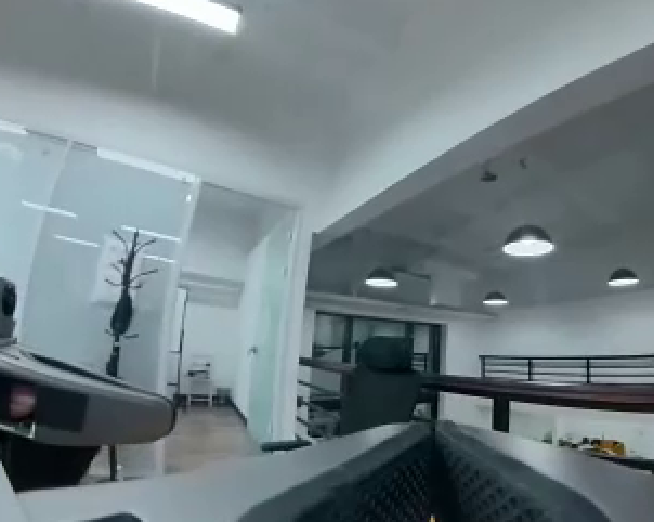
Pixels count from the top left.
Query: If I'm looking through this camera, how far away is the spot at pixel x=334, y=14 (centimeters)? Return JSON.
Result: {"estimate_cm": 292}
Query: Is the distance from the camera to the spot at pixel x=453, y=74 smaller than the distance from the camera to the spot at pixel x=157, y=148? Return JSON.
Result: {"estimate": true}
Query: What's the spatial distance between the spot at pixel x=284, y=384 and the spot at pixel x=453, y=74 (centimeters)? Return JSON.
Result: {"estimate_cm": 313}
